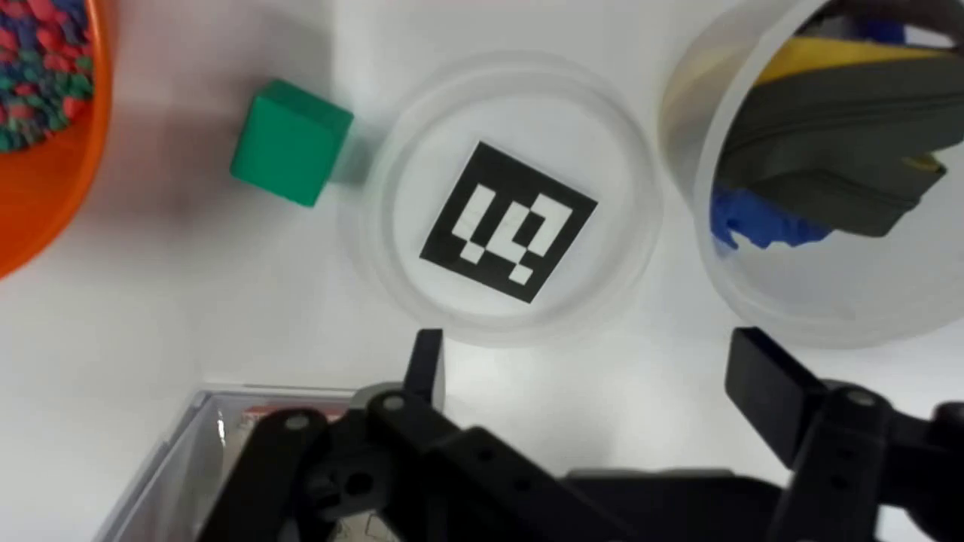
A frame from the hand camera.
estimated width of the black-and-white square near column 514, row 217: 55 mm.
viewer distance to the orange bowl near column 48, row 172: 184 mm.
